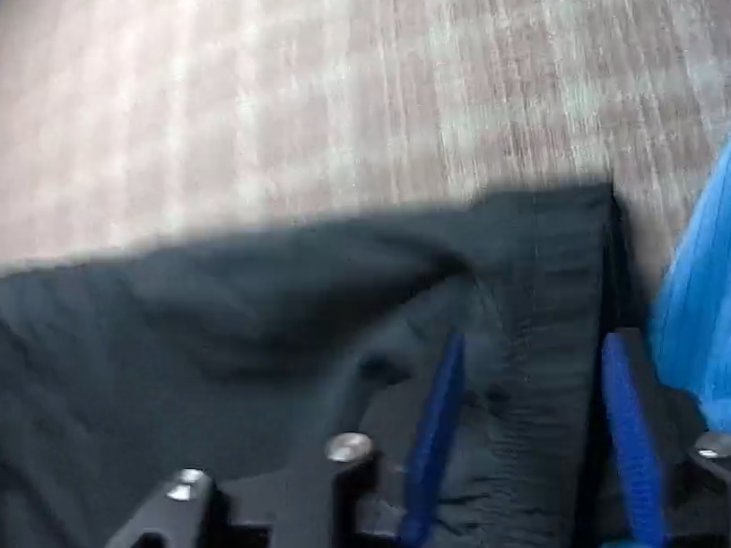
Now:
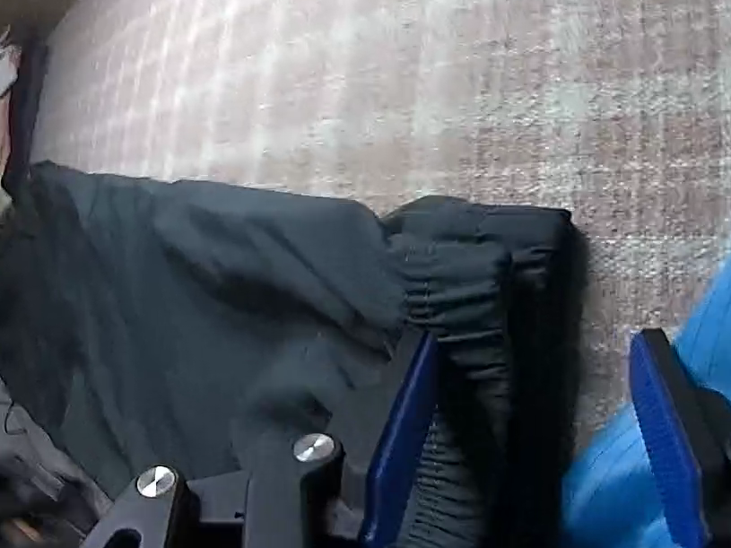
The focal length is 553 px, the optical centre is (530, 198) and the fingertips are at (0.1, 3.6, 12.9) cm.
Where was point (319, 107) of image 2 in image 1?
[326, 138]
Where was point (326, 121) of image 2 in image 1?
[339, 149]
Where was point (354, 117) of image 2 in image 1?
[372, 141]
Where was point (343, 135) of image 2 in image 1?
[363, 158]
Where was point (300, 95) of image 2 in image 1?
[298, 132]
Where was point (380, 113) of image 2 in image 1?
[401, 133]
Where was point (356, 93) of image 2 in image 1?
[368, 120]
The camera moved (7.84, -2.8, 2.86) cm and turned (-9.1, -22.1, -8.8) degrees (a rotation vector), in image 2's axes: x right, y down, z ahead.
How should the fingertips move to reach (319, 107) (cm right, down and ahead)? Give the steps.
Match in image 1: (326, 138)
Lens distortion: small
With the camera's turn undone = (326, 138) rotated by (9.1, 22.1, 8.8) degrees = (562, 39)
Shift in x = 562 - 319 = 243 px
Pixels from centre = 562 - 530 = 32 px
Depth = (focal length * move right - pixels from centre * move ahead) / shift = (553 * 7.84 - 32 * 2.86) / 243 = (4335.52 - 91.52) / 243 = 4244 / 243 = 17.5 cm
Right of the camera ~ -7.1 cm
Down from the camera ~ -3.1 cm
From the fingertips = (right, down, depth) - fingertips = (-7.1, -3.1, 17.5) - (0.1, 3.6, 12.9) = (-7.2, -6.7, 4.6) cm
Between the fingers? no
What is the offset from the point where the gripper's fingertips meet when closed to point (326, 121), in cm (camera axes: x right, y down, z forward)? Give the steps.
Match in image 1: (339, 149)
Lens distortion: small
With the camera's turn undone = (339, 149) rotated by (9.1, 22.1, 8.8) degrees = (573, 51)
Shift in x = 573 - 326 = 247 px
Pixels from centre = 573 - 530 = 43 px
Depth = (focal length * move right - pixels from centre * move ahead) / shift = (553 * 7.84 - 43 * 2.86) / 247 = (4335.52 - 122.98) / 247 = 4212.54 / 247 = 17.1 cm
Right of the camera ~ -6.7 cm
Down from the camera ~ -2.5 cm
From the fingertips = (right, down, depth) - fingertips = (-6.7, -2.5, 17.1) - (0.1, 3.6, 12.9) = (-6.8, -6.1, 4.2) cm
Between the fingers? no
